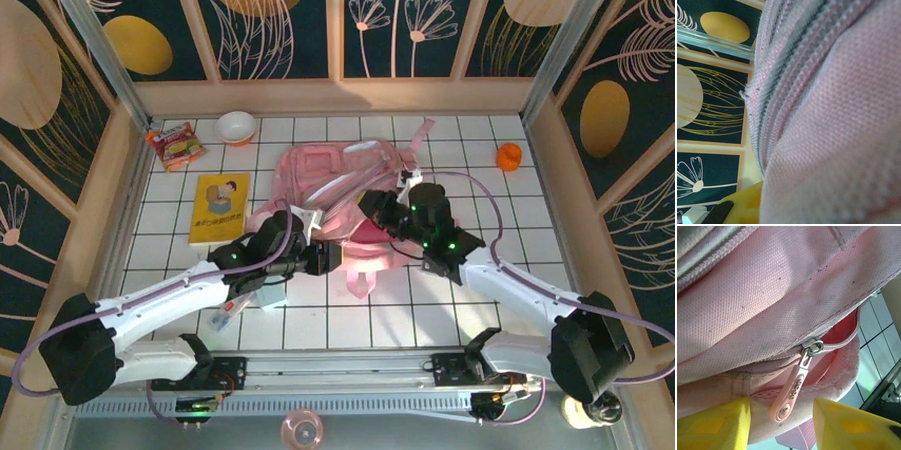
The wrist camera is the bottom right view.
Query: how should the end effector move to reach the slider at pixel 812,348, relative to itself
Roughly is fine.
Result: For the tool tip to get to the slider at pixel 812,348, move it 2 cm right, 3 cm up and 1 cm forward.
